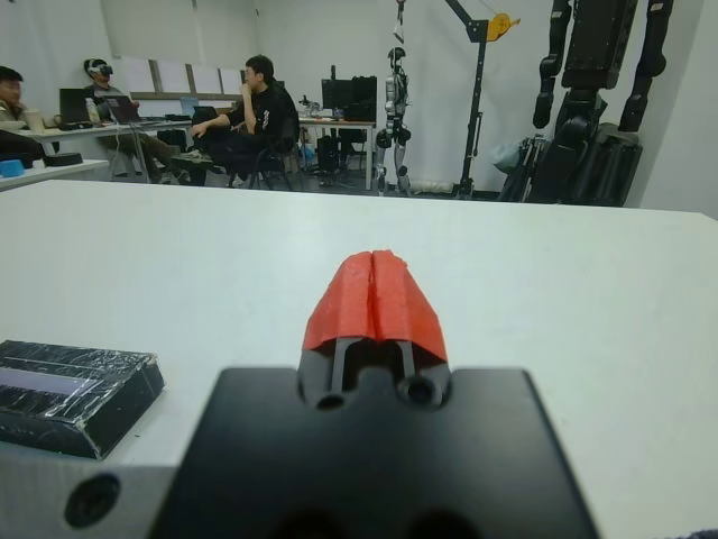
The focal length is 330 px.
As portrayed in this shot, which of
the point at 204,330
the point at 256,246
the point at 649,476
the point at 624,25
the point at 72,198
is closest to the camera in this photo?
the point at 649,476

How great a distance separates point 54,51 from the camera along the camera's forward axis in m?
2.22

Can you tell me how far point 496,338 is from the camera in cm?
26.3

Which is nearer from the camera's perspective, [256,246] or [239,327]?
[239,327]

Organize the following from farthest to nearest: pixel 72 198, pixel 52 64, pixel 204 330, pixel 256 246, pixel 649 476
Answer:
pixel 52 64, pixel 72 198, pixel 256 246, pixel 204 330, pixel 649 476

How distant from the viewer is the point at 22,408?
16.6 centimetres

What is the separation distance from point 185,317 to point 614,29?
1.83m

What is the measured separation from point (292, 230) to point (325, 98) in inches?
111.12

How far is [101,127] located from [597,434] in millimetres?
2696

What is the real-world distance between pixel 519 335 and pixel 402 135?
7.418ft

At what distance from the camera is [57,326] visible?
0.27 meters

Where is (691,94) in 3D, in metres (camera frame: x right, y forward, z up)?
(1.489, 1.490, 0.906)

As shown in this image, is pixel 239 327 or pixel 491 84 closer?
pixel 239 327

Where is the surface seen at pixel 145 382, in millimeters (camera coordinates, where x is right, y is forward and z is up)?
(-133, 198, -54)

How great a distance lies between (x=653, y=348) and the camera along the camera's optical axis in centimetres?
25.2

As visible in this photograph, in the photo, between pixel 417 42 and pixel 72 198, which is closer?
pixel 72 198

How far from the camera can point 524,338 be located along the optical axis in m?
0.26

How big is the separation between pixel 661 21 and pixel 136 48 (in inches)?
142.49

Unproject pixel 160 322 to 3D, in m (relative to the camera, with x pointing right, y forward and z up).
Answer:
(-0.173, 0.277, -0.027)

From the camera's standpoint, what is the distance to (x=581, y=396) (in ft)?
0.69

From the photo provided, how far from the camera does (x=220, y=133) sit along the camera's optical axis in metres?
2.34

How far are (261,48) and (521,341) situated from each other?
3.81 metres

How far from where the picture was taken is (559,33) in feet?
4.73
